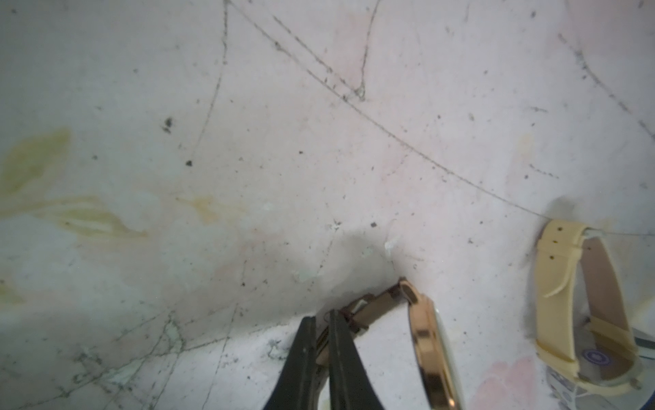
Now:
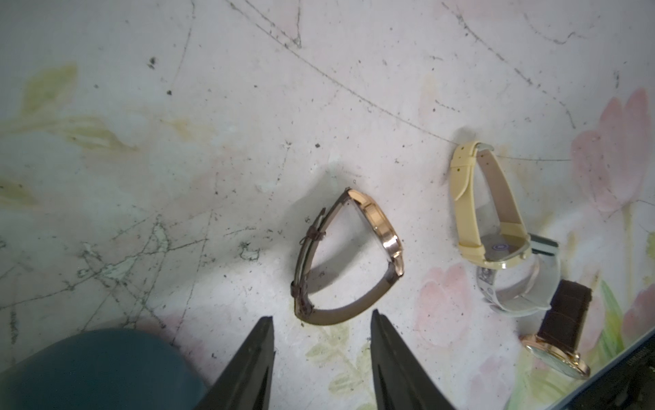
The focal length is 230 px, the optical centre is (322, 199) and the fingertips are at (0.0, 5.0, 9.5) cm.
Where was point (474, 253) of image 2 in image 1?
[562, 366]
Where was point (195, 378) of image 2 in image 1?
out of view
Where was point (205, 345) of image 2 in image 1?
out of view
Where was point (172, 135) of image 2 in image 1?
[191, 217]
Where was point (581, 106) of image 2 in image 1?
out of view
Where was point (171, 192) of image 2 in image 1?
[187, 285]
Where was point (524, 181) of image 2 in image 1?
[625, 260]
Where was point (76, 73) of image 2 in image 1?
[70, 142]
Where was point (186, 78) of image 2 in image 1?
[212, 144]
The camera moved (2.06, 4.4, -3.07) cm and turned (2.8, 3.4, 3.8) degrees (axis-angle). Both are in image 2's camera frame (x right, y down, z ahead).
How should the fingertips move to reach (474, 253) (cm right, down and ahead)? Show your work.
Same point in image 1: (562, 366)
Lens distortion: small
Without the rotation = (562, 366) rotated by (-2.8, -3.4, -3.8) degrees = (553, 357)
Shift in y = 357 − 253 = 104 px
Pixels from centre = 357 − 199 = 158 px
Depth = (focal length × move down − pixels from centre × move ahead) / shift = (230 × 4.4 − 158 × (-3.07)) / 104 = (1012 − (-485.06)) / 104 = 1497.06 / 104 = 14.4 cm
Right of the camera ≈ 9.5 cm
Down from the camera ≈ 3.2 cm
Offset = (right, down, depth) − fingertips = (9.5, 3.2, 14.4) − (0.0, 5.0, 9.5) = (9.5, -1.8, 4.9) cm
Between the fingers? no
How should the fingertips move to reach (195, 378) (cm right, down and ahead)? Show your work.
Same point in image 1: out of view, so can't triangulate
Estimated depth ≈ 12.9 cm
Right of the camera ≈ -7.1 cm
Down from the camera ≈ 9.4 cm
Offset = (right, down, depth) − fingertips = (-7.1, 9.4, 12.9) − (0.0, 5.0, 9.5) = (-7.1, 4.4, 3.4) cm
Between the fingers? no
